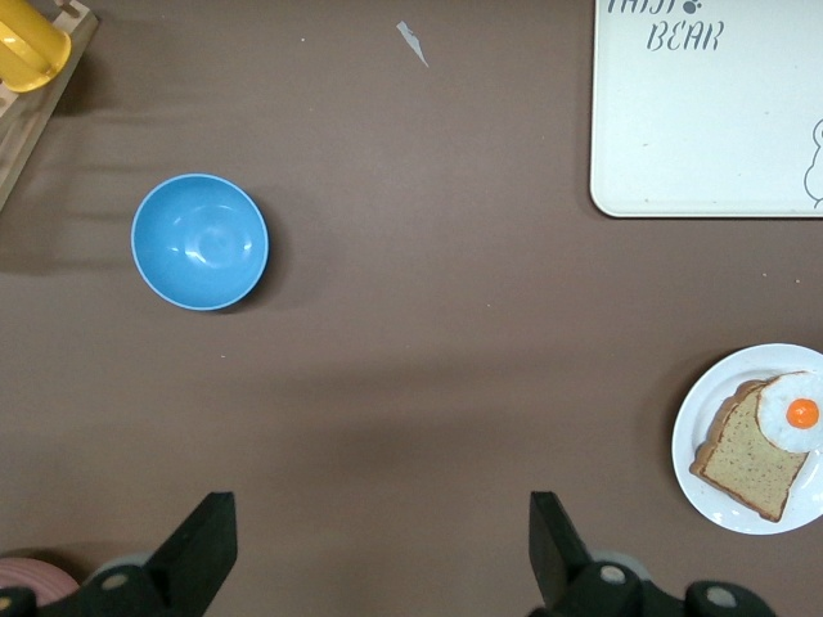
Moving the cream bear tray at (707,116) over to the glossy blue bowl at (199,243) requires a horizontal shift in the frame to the left.
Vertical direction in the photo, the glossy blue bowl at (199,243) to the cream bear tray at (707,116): up.
